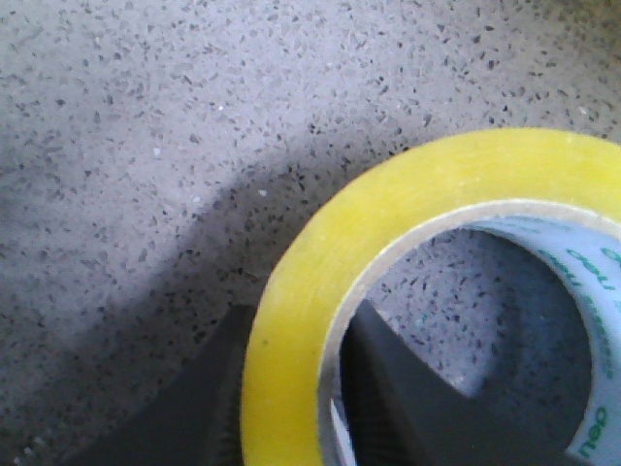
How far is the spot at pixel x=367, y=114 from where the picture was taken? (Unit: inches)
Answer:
5.1 inches
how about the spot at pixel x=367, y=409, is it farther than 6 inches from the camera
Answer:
nope
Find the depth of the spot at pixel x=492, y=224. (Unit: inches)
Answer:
4.3 inches
